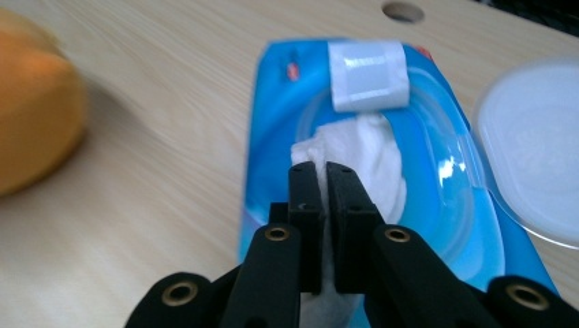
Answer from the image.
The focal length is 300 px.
[request] How wide is the white wipe located at column 369, row 74, so I know how far to open the claw?
[reply] The white wipe located at column 369, row 74: about 0.037 m.
[request] depth of the orange plush toy
[reply] It's 0.165 m away.
